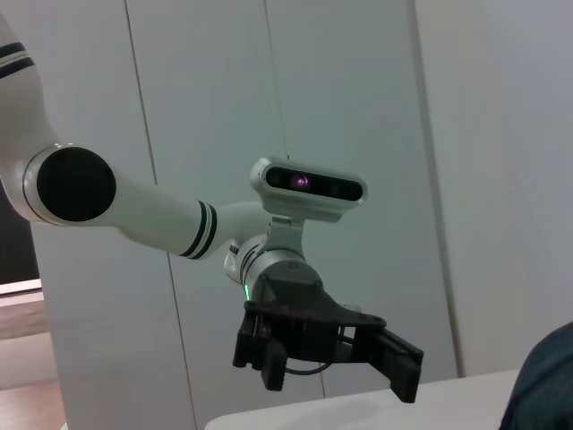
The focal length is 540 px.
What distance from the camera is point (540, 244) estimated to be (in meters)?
0.867

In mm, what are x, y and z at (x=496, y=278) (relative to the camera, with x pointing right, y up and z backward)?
(393, -118, -1052)

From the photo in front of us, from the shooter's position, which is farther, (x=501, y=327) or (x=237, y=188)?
(x=237, y=188)

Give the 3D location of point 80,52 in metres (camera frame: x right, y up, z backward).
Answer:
(-0.521, 0.403, -1.342)

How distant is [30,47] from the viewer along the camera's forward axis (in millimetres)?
1345

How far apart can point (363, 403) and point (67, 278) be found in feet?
3.180

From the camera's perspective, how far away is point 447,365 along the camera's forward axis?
1.358 metres

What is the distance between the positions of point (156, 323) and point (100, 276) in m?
0.189

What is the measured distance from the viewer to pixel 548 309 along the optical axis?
0.877 metres

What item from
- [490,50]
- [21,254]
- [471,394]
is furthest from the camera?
[21,254]

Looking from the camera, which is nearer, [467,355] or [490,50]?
[490,50]

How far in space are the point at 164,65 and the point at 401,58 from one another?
57.9 cm

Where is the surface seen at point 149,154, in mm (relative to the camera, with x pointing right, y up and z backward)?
(-360, 156, -1363)

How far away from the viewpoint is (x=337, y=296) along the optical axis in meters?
1.369

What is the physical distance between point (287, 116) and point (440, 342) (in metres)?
0.678

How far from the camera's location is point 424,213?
1.333 meters

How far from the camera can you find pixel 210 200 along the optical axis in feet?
4.477

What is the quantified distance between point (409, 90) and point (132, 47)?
0.686 meters

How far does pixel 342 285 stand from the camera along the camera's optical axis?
1.366 m

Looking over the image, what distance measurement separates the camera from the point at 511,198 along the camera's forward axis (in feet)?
3.066

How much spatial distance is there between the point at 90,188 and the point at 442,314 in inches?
40.95

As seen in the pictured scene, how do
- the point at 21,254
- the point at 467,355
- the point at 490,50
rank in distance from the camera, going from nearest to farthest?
the point at 490,50, the point at 467,355, the point at 21,254

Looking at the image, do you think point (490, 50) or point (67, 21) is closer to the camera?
point (490, 50)
